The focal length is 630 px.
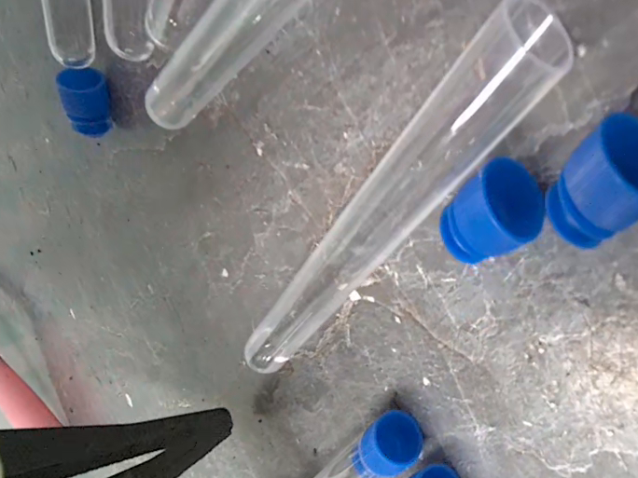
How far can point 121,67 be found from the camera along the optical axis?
0.256 meters

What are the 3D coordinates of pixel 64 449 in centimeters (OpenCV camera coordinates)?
(-8.5, 7.1, 24.6)

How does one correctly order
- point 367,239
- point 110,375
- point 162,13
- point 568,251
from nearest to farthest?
point 568,251
point 367,239
point 162,13
point 110,375

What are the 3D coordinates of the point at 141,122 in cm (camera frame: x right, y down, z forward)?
(-5.8, -3.6, 25.7)

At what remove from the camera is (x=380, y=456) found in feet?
0.556

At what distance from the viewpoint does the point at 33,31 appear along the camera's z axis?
1.018 feet

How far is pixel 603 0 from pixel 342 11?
0.067 meters

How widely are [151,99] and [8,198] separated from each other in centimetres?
22.0

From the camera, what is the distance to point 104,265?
0.339m

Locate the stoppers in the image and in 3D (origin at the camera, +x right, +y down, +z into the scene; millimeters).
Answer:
(613, 176), at (45, -9, 90)

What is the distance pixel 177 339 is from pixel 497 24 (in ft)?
0.711

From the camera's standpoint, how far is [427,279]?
0.509 ft

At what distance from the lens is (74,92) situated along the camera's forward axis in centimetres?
25.9

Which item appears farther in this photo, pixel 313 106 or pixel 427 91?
pixel 313 106

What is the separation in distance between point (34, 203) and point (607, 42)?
348 mm

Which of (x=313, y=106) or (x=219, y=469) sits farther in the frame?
(x=219, y=469)

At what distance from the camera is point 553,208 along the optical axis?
0.346ft

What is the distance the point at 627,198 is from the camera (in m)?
0.091
